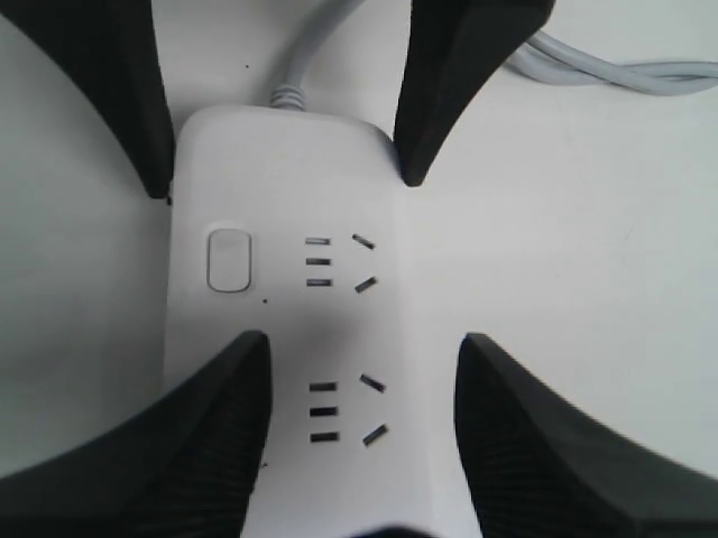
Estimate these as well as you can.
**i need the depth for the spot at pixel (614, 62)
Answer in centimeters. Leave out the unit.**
26.5

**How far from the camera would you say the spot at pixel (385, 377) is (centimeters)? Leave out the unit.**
16.0

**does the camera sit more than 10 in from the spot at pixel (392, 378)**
No

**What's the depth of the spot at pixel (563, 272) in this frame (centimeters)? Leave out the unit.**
22.4

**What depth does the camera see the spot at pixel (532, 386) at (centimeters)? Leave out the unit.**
9.3

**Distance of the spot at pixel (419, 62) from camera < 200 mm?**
Yes

